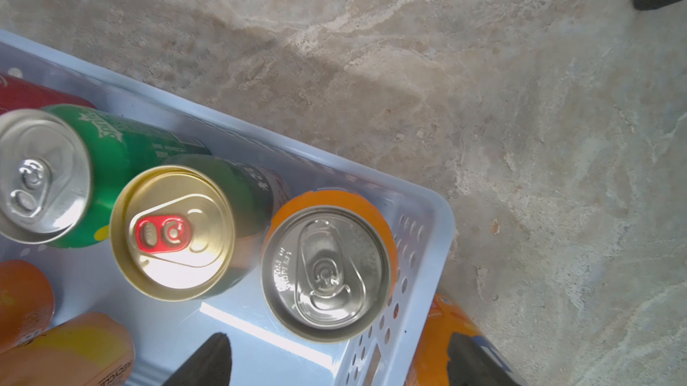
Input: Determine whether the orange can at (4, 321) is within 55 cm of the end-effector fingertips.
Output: yes
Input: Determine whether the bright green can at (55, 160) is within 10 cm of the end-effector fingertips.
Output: no
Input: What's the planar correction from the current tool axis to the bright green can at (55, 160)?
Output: left 12.5 cm, up 4.2 cm
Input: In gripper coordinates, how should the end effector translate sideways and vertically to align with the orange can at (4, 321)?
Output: left 24.4 cm, down 8.6 cm
